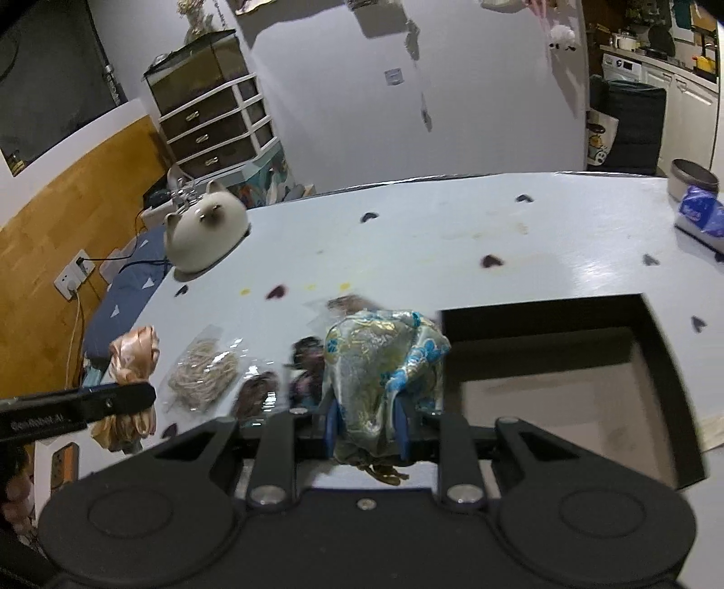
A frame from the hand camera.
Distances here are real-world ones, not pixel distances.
<question>dist the spot at pixel 549,80 to the spot at pixel 342,55?</question>
<answer>27.5 inches</answer>
<question>Which lies at the greater depth: the spot at pixel 549,80 or the spot at pixel 367,145?</question>
<answer>the spot at pixel 367,145</answer>
<question>Report the depth value at the spot at pixel 255,371.</question>
<answer>14.7 inches</answer>
<question>distance the spot at pixel 240,190 and the spot at pixel 255,371</question>
<answer>32.2 inches</answer>
<question>In three-dimensional space, how far apart are the spot at pixel 450,119 and the spot at pixel 576,156?</question>
<answer>19.5 inches</answer>
<question>What's the depth of the spot at pixel 342,55 in this frame?</question>
<answer>34.4 inches</answer>
